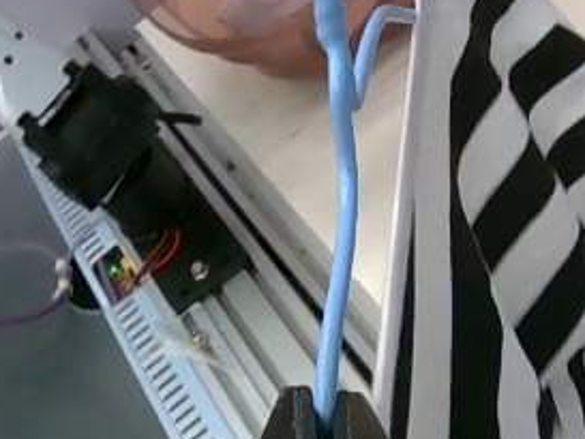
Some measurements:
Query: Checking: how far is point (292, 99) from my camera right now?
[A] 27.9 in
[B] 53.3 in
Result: [A]
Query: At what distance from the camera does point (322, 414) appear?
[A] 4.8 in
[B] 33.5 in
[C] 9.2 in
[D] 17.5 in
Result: [A]
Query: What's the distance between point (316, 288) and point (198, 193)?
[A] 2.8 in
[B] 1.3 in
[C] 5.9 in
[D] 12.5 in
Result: [C]
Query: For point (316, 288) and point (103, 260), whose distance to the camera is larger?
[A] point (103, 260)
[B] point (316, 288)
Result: [A]
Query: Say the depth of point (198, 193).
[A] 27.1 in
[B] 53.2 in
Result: [A]
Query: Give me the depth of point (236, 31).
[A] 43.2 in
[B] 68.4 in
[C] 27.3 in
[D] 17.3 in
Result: [C]
